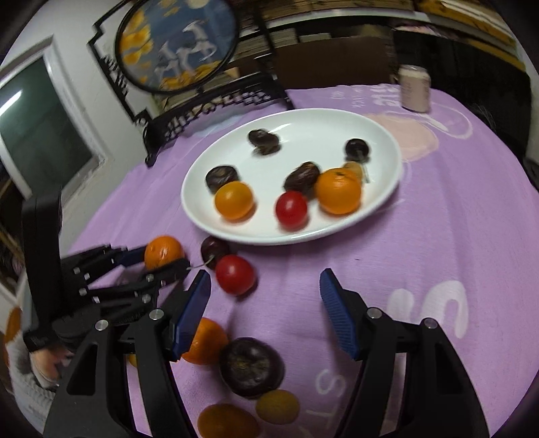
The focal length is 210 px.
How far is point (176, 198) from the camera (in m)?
0.289
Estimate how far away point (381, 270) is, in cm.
13.7
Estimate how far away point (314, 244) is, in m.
0.173
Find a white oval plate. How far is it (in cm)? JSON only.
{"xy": [313, 134], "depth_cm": 28.2}
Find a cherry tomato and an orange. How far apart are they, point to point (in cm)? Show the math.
Cherry tomato: pixel (234, 273), depth ≈ 14.8 cm
Orange: pixel (337, 189), depth ≈ 15.5 cm
Gap across the image ≈ 10.1 cm
Depth gap = 15.5 − 14.8 = 0.7 cm
Distance = √(gap across the image² + depth gap²) = √(10.1² + 0.7²) = 10.1 cm
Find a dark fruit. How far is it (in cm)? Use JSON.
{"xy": [251, 368], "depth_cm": 10.1}
